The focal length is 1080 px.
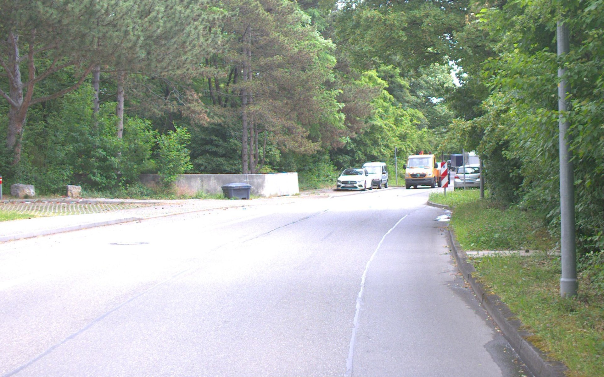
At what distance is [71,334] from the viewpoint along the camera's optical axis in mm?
9503

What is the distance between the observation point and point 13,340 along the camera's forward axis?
30.1 ft

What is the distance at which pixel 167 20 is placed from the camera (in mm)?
36107

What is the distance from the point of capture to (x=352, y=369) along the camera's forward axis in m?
8.02

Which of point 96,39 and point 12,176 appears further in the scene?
point 12,176

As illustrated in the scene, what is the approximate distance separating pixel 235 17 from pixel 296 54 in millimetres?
5667

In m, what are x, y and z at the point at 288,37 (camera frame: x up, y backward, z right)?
(7.06, -51.94, -0.53)

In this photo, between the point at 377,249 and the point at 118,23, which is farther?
the point at 118,23

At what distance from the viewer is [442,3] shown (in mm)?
27961

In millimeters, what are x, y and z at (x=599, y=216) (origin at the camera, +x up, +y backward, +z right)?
(-361, -12386, 3439)

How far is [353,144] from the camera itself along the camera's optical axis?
69455 mm

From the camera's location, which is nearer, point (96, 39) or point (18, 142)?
point (96, 39)

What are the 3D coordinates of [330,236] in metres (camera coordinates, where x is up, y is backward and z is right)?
(-1.08, -22.86, 0.65)

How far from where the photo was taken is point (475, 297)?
12277 millimetres

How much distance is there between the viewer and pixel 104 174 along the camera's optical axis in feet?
141

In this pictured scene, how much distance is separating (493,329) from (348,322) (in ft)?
4.51

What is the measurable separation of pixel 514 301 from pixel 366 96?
5700 centimetres

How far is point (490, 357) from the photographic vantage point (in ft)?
28.1

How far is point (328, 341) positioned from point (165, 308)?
263 centimetres

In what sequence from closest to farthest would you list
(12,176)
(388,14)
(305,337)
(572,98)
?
(305,337) < (572,98) < (388,14) < (12,176)

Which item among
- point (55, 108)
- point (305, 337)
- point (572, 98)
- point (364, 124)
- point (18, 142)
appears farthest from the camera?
point (364, 124)

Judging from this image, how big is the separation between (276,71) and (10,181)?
728 inches

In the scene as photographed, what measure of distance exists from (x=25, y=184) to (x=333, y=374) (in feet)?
112
